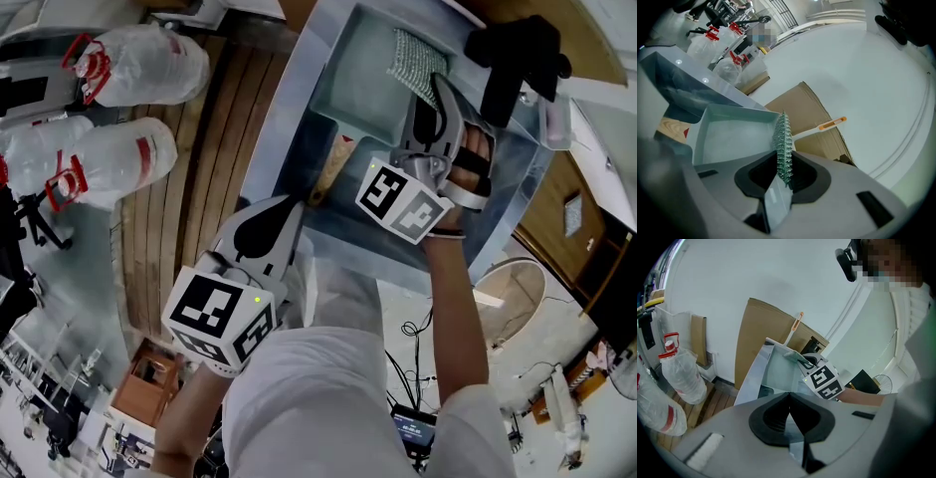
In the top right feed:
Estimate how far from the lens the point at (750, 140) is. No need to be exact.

Roughly 16 cm.

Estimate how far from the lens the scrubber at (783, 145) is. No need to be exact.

Roughly 10 cm.

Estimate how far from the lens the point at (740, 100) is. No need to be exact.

Roughly 16 cm.

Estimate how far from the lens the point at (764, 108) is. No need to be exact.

Roughly 25 cm.

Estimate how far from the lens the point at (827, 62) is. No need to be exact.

Roughly 40 cm.

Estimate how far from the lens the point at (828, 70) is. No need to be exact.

Roughly 37 cm.

